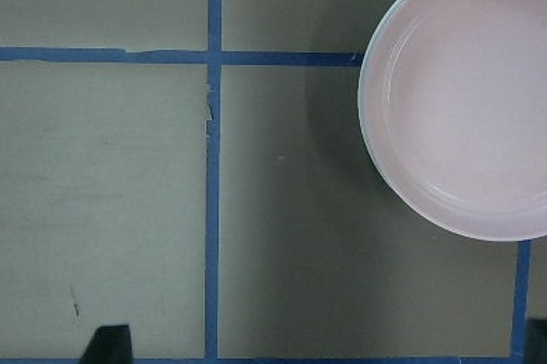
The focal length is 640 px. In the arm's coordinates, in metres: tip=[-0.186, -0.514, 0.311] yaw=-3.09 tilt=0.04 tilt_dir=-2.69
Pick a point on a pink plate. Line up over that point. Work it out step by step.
Pink plate: pixel (508, 93)
Going straight down, the gripper lands at: (276, 142)
Offset right in the picture ≈ 0.171 m
Offset up in the picture ≈ 0.034 m
Picture right, in the arm's axes = (cos(yaw), sin(yaw)) = (cos(-3.09), sin(-3.09)) = (-0.999, -0.052)
Picture up, in the arm's axes = (-sin(yaw), cos(yaw)) = (0.052, -0.999)
Move = offset right × picture right + offset up × picture up = 0.171 × (-0.999, -0.052) + 0.034 × (0.052, -0.999) = (-0.169, -0.043) m
New position = tip + move = (-0.186, -0.514) + (-0.169, -0.043) = (-0.355, -0.557) m
Distance to move = √((-0.169)² + (-0.043)²) = 0.174 m
Lined up before moving (within 0.02 m)? 0.174 ≥ 0.02, so no
